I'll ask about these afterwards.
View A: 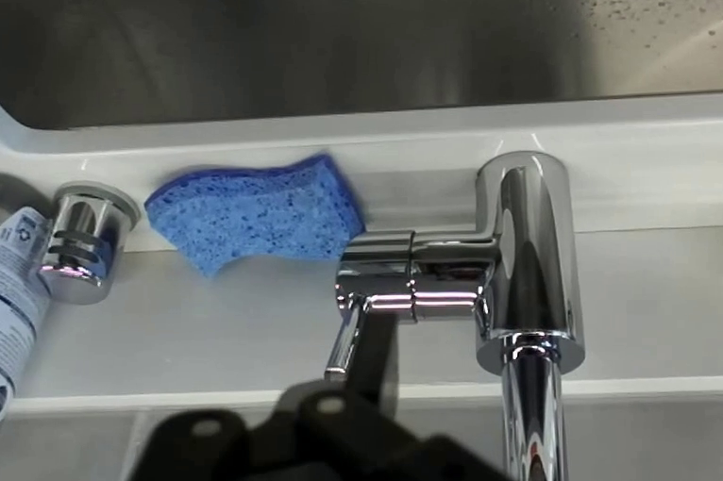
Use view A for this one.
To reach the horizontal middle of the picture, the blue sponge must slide right.
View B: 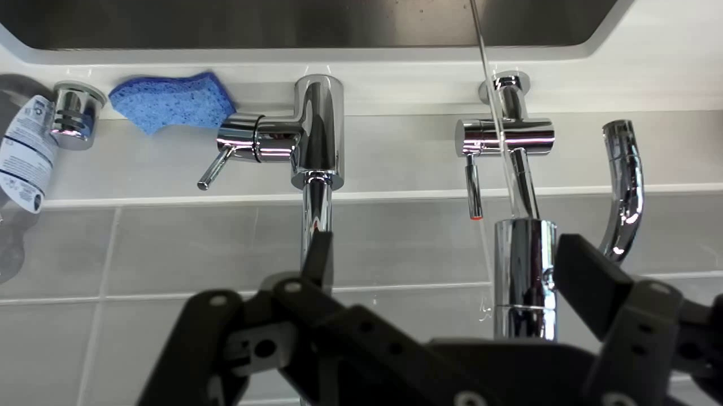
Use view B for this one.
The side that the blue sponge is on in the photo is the left.
